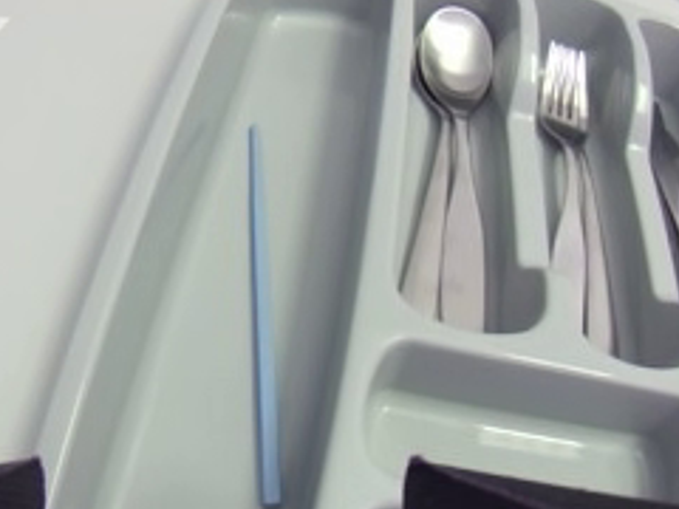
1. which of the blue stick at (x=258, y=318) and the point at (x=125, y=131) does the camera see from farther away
The point at (x=125, y=131)
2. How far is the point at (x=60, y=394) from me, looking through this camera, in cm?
Approx. 17.3 centimeters
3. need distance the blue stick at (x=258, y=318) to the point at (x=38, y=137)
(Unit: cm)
Approx. 15.1 centimeters
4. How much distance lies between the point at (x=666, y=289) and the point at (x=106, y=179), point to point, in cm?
Approx. 25.1 centimeters
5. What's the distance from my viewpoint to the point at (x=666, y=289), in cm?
Approx. 24.9 centimeters
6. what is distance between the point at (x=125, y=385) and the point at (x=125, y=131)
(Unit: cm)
Approx. 14.3 centimeters
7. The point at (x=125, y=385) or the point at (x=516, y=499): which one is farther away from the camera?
The point at (x=125, y=385)
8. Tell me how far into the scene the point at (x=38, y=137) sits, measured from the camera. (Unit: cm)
Approx. 28.8 centimeters
